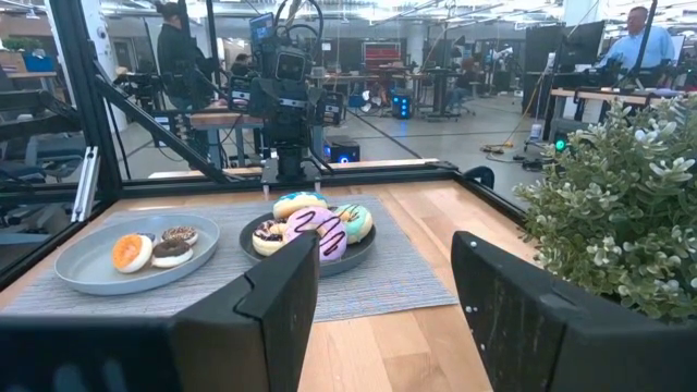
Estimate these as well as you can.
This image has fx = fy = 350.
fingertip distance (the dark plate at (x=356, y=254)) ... 15 inches
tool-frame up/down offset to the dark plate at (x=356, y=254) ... down by 8 inches
